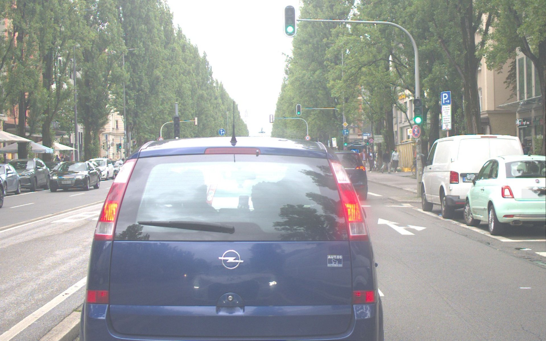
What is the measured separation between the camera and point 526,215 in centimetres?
1764

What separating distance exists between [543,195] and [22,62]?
179ft

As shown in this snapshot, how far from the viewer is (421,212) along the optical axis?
25454 millimetres

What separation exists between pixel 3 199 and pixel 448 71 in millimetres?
22678

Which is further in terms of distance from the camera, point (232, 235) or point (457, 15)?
point (457, 15)

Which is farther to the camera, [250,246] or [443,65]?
[443,65]

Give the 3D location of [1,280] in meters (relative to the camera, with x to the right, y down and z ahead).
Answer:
(-3.03, 1.27, 10.94)

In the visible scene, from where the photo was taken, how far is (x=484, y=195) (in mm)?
19585

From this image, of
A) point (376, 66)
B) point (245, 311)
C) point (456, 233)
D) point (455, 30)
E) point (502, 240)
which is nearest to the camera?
point (245, 311)

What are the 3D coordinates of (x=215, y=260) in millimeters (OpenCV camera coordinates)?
(-279, 471, 4939)

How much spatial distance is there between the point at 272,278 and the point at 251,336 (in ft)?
1.01

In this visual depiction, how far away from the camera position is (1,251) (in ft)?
47.3

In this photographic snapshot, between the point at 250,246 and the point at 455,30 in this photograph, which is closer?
the point at 250,246

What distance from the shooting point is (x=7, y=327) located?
312 inches

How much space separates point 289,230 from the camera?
17.7 ft

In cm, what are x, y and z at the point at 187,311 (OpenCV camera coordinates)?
(-42, 73, 494)

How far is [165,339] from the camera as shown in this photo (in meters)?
4.95

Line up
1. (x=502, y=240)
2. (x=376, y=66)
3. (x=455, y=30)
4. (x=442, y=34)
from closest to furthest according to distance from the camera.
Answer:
(x=502, y=240) → (x=455, y=30) → (x=442, y=34) → (x=376, y=66)

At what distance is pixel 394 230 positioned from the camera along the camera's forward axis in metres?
19.6

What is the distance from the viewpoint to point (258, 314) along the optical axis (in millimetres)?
4897

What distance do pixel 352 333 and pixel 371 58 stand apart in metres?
69.2

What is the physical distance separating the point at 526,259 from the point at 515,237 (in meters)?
3.60

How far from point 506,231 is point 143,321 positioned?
1391 cm
